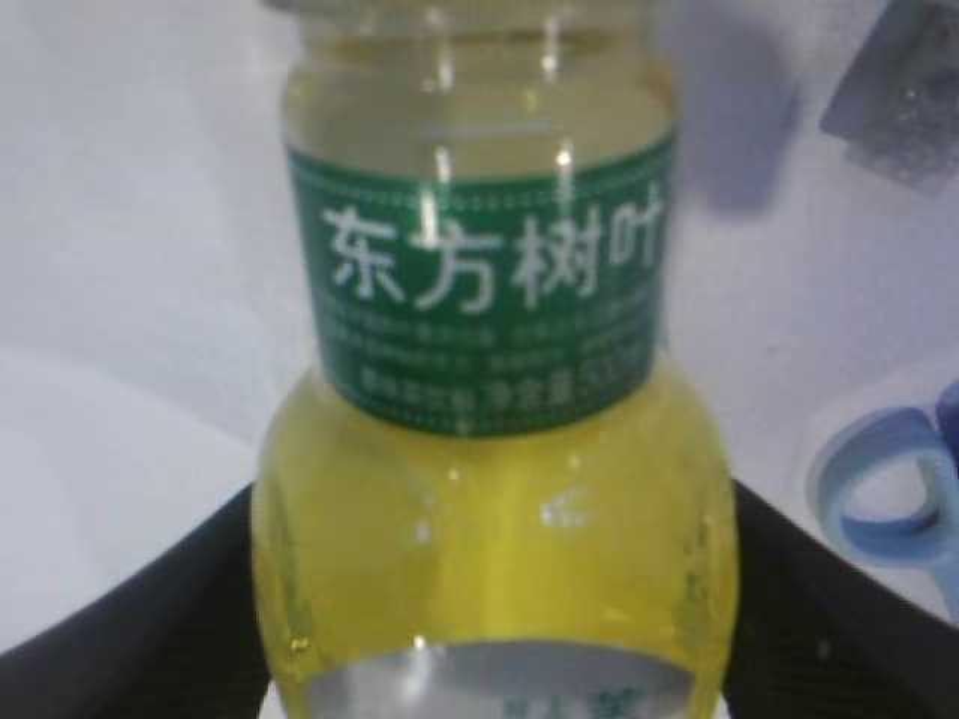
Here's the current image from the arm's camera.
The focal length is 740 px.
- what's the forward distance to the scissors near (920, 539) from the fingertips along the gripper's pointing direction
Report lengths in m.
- approximately 0.028 metres
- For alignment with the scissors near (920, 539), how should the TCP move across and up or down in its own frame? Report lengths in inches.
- right 3.5 inches / down 0.9 inches
